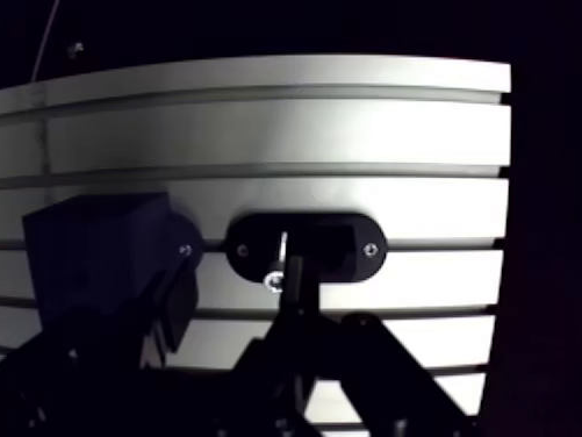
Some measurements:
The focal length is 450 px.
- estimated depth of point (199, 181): 290 millimeters
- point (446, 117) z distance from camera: 270 millimeters
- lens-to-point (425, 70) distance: 264 millimeters
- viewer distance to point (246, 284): 301 millimeters
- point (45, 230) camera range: 229 millimeters
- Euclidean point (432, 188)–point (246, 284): 140 millimeters
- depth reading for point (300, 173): 292 millimeters
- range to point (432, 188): 280 millimeters
